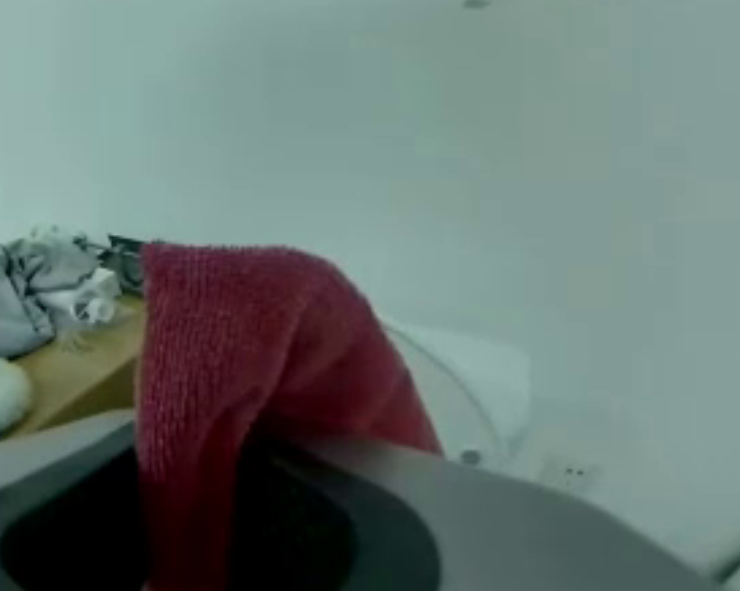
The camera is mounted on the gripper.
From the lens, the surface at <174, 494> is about 3.3 inches away.
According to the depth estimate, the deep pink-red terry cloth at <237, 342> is 3.2 inches from the camera.
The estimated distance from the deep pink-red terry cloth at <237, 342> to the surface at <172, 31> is 24.4 inches.
